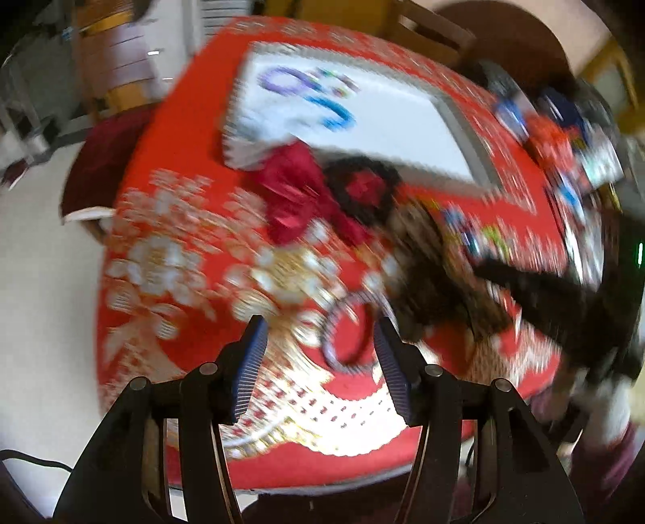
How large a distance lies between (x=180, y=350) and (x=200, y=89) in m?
0.293

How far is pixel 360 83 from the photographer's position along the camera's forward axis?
30.0 cm

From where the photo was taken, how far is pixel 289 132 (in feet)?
0.628

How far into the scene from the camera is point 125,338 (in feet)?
0.434

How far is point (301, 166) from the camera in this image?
0.174 m

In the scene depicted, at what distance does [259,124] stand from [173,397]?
19.0cm

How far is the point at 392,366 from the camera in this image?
8.6 cm

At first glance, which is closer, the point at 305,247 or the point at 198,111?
the point at 305,247

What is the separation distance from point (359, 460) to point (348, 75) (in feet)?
1.526

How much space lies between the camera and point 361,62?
280 mm

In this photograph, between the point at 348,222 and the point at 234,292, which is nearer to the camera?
the point at 234,292

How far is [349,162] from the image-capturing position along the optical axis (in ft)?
0.624

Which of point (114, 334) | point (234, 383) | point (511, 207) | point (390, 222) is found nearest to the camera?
point (234, 383)

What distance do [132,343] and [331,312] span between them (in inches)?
5.93

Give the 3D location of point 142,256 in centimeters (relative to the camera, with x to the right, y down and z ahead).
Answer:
(-13.5, -0.5, 15.5)

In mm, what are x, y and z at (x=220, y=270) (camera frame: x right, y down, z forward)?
(-71, 5, 169)

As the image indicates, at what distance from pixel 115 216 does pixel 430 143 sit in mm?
375

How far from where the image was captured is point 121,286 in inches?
5.61

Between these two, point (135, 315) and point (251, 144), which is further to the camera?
point (251, 144)

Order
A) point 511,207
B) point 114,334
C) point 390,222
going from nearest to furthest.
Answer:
point 114,334
point 390,222
point 511,207

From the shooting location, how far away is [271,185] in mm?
175

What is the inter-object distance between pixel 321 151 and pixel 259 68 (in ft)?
0.690

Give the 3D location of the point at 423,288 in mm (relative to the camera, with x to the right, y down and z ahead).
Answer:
(92, 22, 208)
